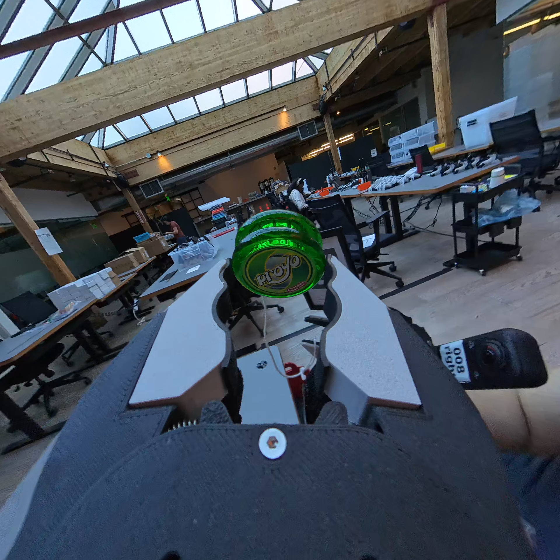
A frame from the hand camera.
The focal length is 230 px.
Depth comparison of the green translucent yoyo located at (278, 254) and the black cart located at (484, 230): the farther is the black cart.
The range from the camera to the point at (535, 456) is 37 cm.
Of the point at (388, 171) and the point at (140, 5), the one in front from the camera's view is the point at (140, 5).
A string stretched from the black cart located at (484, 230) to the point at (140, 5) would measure 495 cm.
